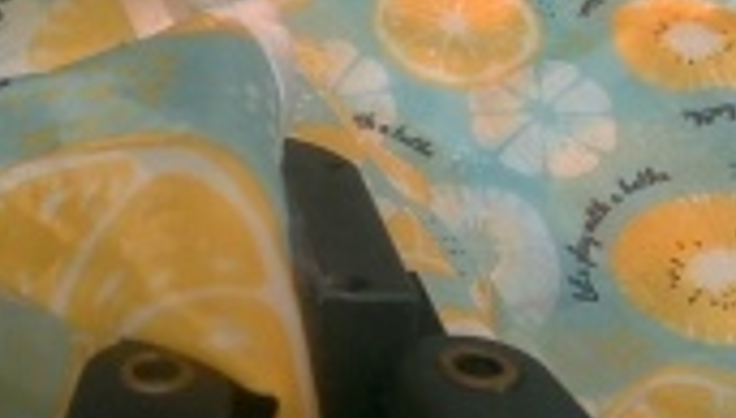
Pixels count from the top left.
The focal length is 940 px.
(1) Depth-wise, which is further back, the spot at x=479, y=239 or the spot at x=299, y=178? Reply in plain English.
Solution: Given the spot at x=479, y=239 and the spot at x=299, y=178, the farther one from the lens is the spot at x=479, y=239.
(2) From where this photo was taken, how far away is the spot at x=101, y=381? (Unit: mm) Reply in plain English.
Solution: The camera's distance to the spot at x=101, y=381 comes out to 71mm.
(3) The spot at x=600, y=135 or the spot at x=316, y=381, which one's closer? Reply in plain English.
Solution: Weighing the spot at x=316, y=381 against the spot at x=600, y=135 for camera distance, the nearer is the spot at x=316, y=381.
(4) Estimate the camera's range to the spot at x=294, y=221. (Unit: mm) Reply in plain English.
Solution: Measured from the camera, the spot at x=294, y=221 is 97mm away.
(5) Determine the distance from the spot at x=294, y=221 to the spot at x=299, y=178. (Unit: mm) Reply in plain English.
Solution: The spot at x=294, y=221 and the spot at x=299, y=178 are 19mm apart.
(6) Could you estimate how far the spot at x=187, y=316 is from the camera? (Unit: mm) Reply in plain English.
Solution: Relative to the camera, the spot at x=187, y=316 sits at a depth of 80mm.
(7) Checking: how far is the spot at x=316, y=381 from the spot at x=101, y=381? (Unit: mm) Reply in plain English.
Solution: The segment joining the spot at x=316, y=381 and the spot at x=101, y=381 has a length of 20mm.
